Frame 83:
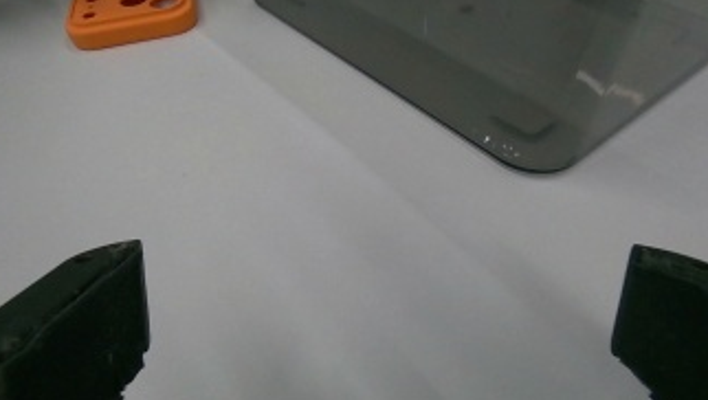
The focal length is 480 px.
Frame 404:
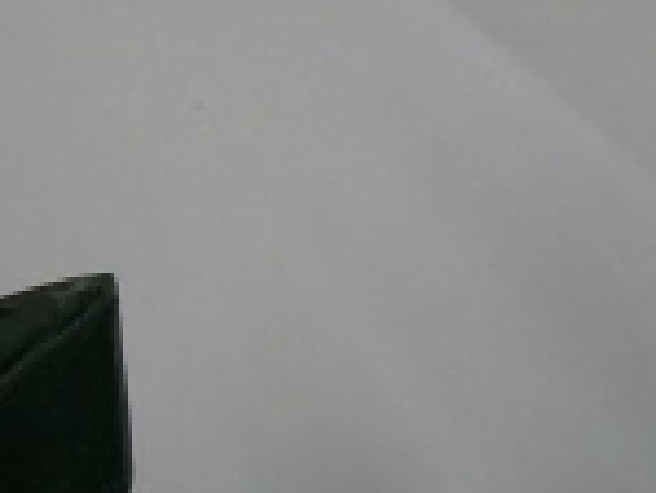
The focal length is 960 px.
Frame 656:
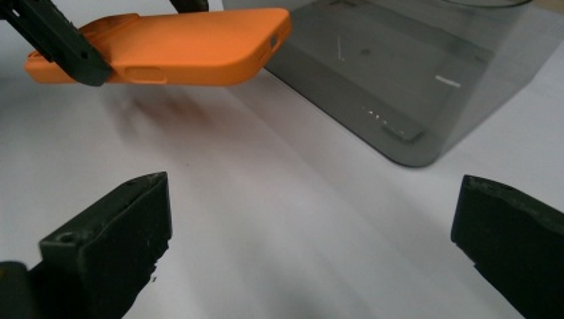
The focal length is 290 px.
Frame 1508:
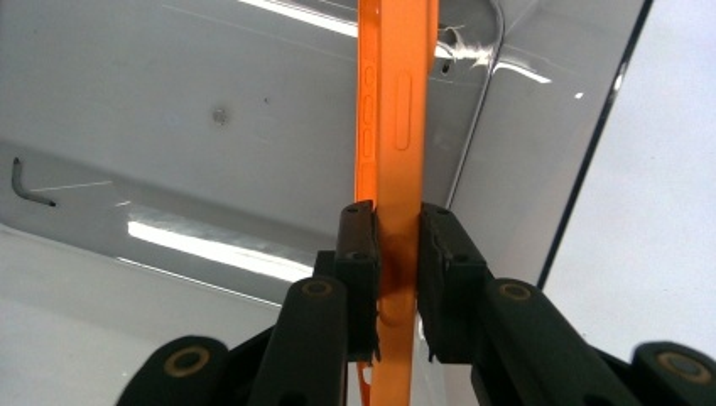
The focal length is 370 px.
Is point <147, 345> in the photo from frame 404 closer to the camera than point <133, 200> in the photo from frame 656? No
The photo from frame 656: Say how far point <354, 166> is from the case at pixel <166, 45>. 127 mm
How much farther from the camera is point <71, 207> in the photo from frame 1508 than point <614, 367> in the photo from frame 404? 25 mm
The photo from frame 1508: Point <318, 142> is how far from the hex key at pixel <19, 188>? 152 mm
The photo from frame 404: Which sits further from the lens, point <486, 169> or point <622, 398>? Point <486, 169>
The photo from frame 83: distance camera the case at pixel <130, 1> 287 mm
